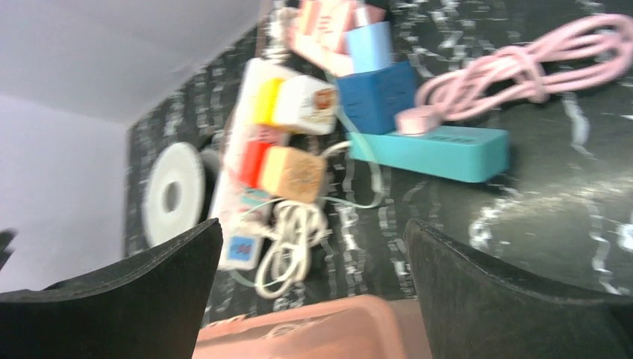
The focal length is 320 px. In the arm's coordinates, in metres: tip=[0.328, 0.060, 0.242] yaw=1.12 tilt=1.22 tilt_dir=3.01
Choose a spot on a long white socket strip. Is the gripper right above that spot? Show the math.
Long white socket strip: at (236, 198)
Where the gripper would land: (462, 241)
Offset right in the image ≈ -0.281 m
Offset up in the image ≈ 0.068 m
Image right, in the arm's axes = (cos(yaw), sin(yaw)) = (cos(1.12), sin(1.12)) = (0.436, 0.900)
Image up, in the arm's axes = (-sin(yaw), cos(yaw)) = (-0.900, 0.436)
Move = offset right × image right + offset up × image up = -0.281 × (0.436, 0.900) + 0.068 × (-0.900, 0.436) = (-0.184, -0.223) m
New position = tip + move = (0.328, 0.060) + (-0.184, -0.223) = (0.144, -0.163) m
Distance to move = √((-0.184)² + (-0.223)²) = 0.289 m
Lined up (within 0.02 m)? 0.289 ≥ 0.02, so no
